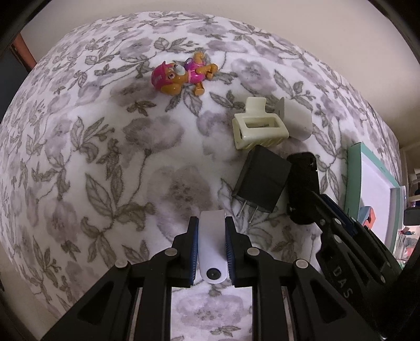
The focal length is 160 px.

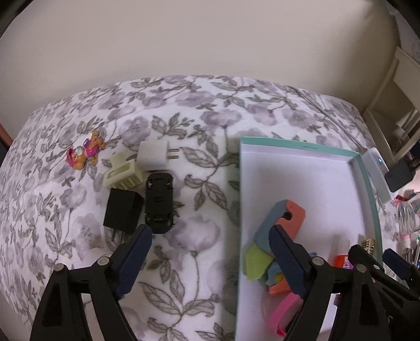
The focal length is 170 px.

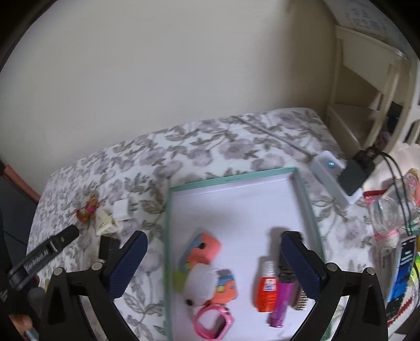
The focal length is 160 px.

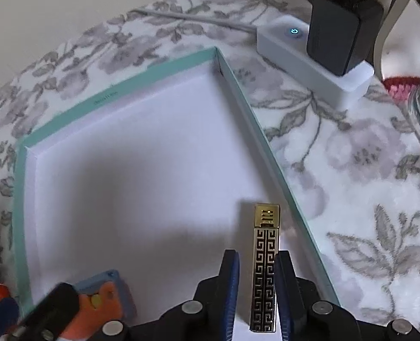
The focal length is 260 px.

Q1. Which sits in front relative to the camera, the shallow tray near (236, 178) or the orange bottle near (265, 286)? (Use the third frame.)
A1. orange bottle

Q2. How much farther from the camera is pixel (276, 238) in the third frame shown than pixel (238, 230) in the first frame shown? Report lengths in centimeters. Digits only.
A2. 7.3

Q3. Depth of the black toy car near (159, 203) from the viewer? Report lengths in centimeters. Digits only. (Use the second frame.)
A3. 18.8

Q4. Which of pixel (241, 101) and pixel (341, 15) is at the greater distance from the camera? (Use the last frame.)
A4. pixel (241, 101)

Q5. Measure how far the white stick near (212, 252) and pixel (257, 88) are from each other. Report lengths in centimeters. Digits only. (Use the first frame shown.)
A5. 19.8

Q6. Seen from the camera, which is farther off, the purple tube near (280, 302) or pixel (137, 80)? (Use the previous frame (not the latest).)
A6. pixel (137, 80)

